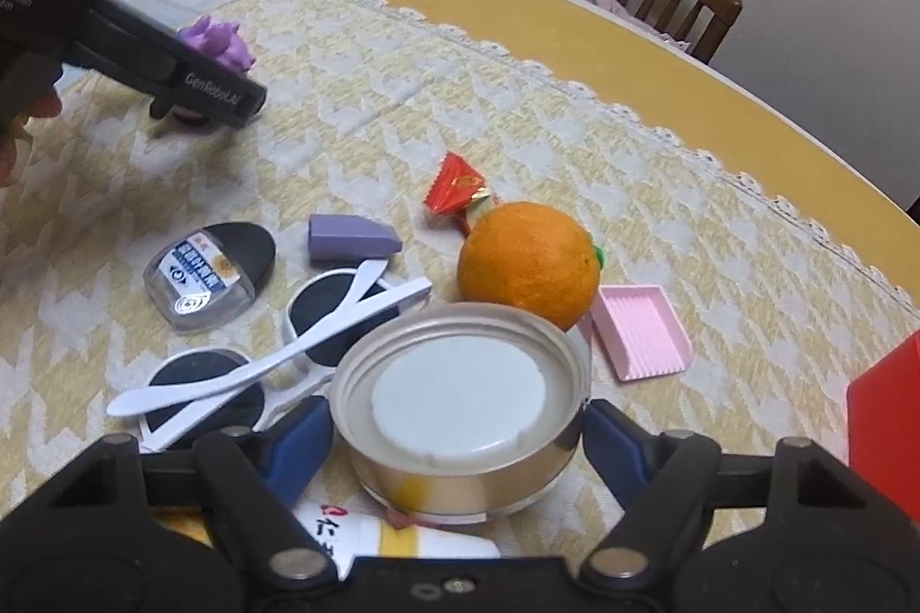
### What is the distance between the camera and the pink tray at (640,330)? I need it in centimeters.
23.5 cm.

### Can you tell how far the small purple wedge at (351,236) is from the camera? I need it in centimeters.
20.8 cm.

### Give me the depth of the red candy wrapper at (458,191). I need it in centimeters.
23.6 cm.

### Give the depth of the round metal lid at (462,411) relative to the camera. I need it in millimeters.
133 mm.

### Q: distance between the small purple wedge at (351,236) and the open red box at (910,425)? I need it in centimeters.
27.4 cm.

